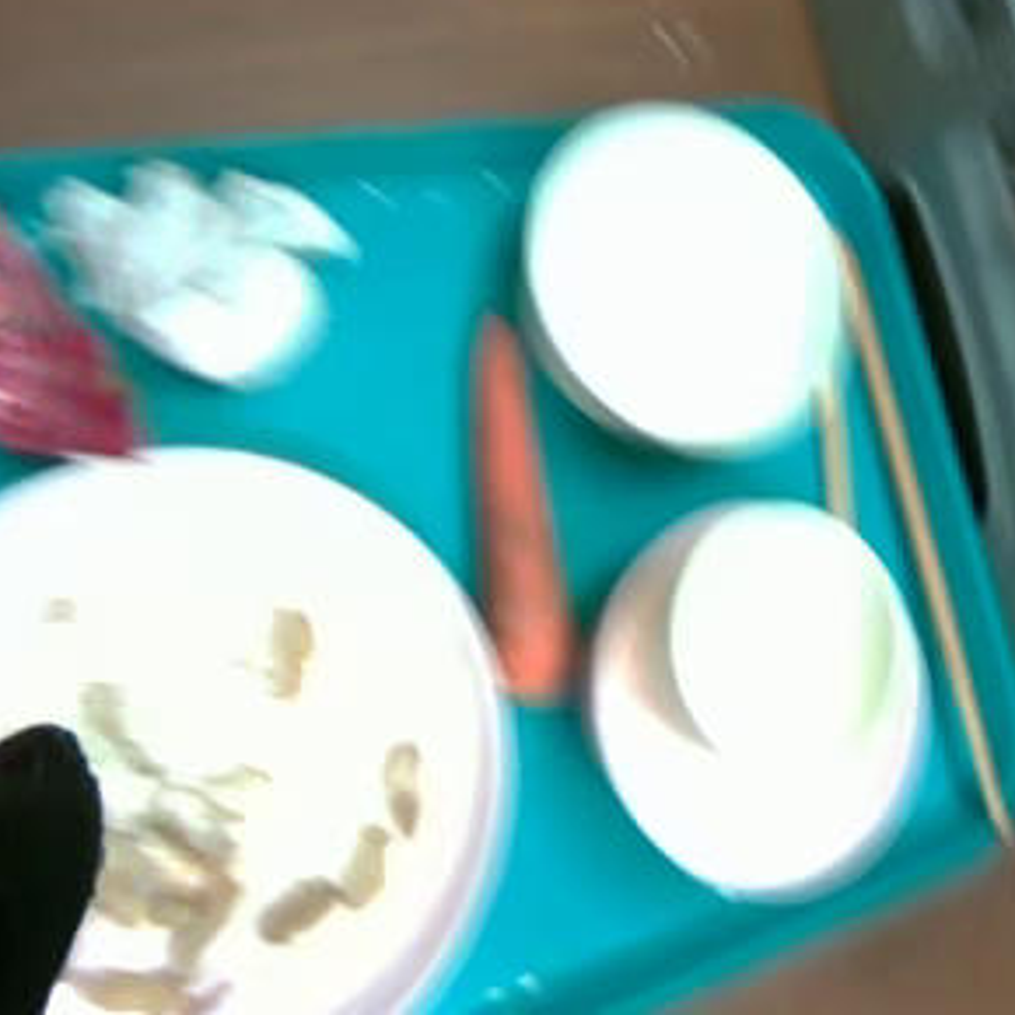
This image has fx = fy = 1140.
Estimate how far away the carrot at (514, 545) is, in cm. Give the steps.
True size ≈ 12.2 cm
Edges: (477, 340), (543, 701)
Size in pixels = √((543 − 477)² + (701 − 340)²) = 367 px
Depth = focal length × true size / size in pixels = 1140 × 12.2 / 367 = 37.9 cm
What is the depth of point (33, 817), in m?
0.086
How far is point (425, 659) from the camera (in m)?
0.359
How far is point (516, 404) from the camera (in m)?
0.386
